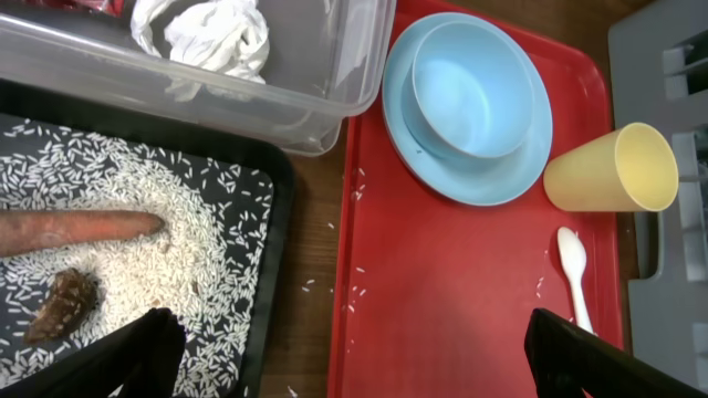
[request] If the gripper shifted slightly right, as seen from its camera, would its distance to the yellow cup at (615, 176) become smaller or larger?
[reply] smaller
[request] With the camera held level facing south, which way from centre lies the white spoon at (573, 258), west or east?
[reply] west
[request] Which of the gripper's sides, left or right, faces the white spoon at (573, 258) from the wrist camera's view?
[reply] right
